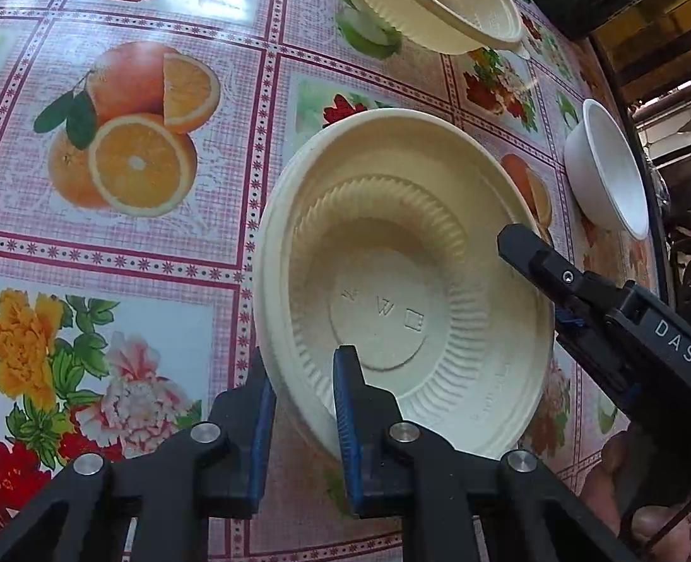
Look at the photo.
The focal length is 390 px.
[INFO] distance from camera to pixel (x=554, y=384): 236 mm
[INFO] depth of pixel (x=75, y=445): 109 mm
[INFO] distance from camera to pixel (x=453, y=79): 238 mm
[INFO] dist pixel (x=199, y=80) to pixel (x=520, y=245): 168 mm
